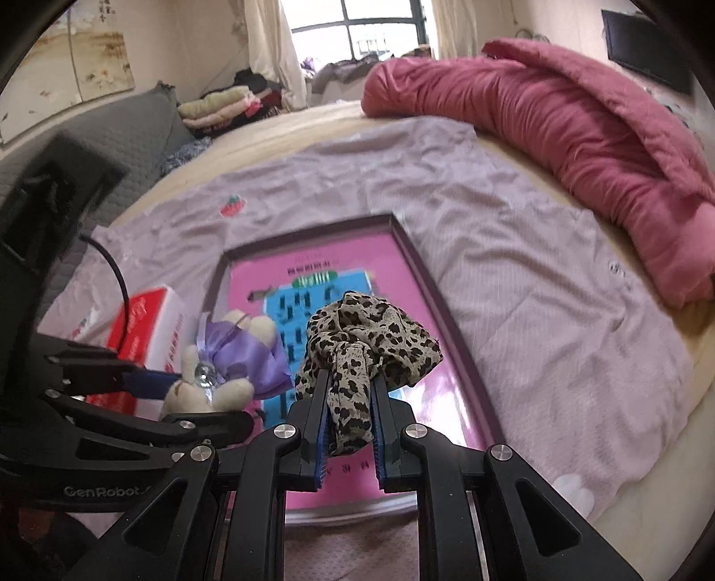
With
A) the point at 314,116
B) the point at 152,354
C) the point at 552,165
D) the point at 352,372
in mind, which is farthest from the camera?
the point at 314,116

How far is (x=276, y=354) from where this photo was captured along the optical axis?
15.0 cm

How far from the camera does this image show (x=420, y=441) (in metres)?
0.07

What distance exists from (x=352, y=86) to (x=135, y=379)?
3057 millimetres

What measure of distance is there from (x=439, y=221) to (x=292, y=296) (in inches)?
7.85

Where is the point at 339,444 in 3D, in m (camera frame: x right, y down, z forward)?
(-0.005, 0.051, 0.092)

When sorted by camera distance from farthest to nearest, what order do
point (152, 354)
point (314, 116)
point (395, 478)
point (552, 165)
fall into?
point (314, 116) > point (552, 165) > point (152, 354) > point (395, 478)

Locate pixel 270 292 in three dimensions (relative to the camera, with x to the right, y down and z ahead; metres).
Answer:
(-0.093, -0.014, 0.302)

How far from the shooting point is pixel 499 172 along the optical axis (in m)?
0.41

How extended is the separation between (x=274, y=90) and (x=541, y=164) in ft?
7.88

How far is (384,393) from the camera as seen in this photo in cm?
9.7

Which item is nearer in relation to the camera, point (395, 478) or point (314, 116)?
point (395, 478)

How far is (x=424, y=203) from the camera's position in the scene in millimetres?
377

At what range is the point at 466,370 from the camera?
7.57 inches

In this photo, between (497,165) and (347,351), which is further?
(497,165)

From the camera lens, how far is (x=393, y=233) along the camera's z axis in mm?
337

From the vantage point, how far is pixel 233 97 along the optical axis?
1.35m

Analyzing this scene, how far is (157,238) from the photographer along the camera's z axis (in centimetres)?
49.0

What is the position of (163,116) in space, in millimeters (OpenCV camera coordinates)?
(-1173, -1167, 1096)

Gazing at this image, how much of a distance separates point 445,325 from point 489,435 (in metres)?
0.10

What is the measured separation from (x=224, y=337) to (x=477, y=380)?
0.555ft

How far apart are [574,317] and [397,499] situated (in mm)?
227

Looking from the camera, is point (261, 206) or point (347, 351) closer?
point (347, 351)
